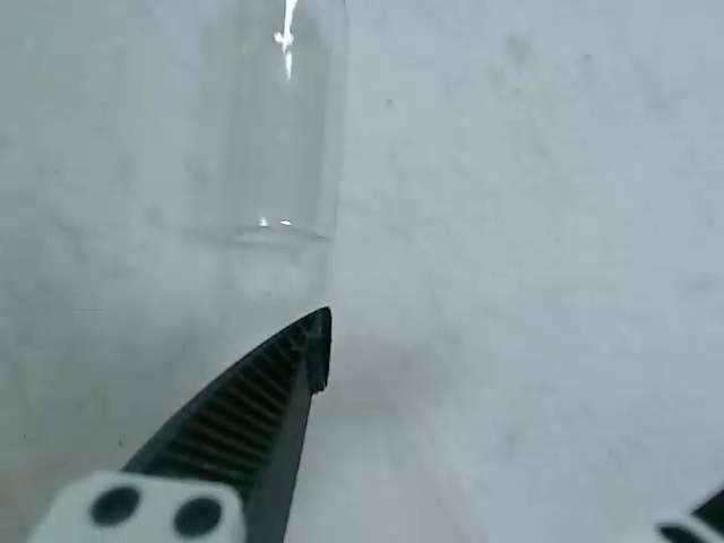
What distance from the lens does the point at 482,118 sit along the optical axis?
0.207m

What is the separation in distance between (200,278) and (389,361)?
0.261ft

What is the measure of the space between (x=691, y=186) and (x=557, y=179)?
0.053 metres

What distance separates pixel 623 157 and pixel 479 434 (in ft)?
0.401

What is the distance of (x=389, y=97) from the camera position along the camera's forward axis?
0.684ft

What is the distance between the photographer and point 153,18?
21.6cm

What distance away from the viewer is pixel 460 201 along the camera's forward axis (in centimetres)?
20.1

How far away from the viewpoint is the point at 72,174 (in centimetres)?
20.6

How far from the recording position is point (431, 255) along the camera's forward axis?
19.8 centimetres

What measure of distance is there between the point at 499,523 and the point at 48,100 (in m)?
0.243

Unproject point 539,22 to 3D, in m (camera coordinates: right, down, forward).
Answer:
(0.069, -0.104, 0.213)

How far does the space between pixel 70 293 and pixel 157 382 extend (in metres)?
0.050

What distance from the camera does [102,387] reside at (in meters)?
0.192

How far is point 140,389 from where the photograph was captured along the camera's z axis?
19.2cm

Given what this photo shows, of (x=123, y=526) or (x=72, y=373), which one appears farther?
(x=72, y=373)

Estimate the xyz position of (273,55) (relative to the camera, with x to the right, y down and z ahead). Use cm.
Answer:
(-4.1, -9.0, 21.3)

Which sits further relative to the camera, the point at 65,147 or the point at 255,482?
the point at 65,147

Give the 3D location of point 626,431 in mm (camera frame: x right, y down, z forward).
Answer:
(93, 58, 187)

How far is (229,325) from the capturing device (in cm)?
19.5

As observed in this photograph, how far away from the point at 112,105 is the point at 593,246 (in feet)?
0.660

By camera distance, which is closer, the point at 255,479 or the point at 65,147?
the point at 255,479
